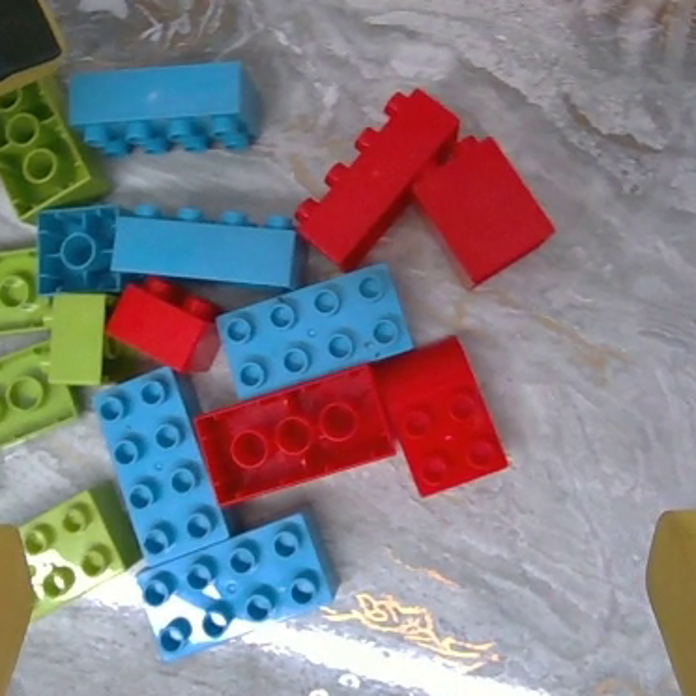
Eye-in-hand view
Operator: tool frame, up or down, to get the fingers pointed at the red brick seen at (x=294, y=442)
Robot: down
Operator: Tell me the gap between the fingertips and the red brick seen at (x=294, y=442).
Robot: 15.9 cm
